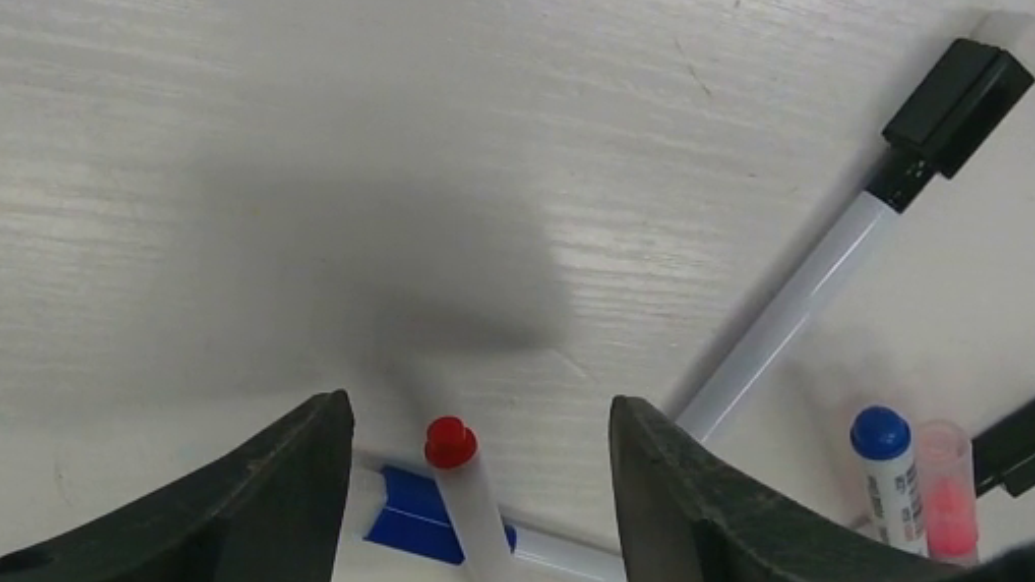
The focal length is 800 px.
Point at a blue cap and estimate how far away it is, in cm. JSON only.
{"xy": [881, 434], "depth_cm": 16.0}
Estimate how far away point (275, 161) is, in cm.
13.8
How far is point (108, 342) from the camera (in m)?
0.146
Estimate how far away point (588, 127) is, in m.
0.146
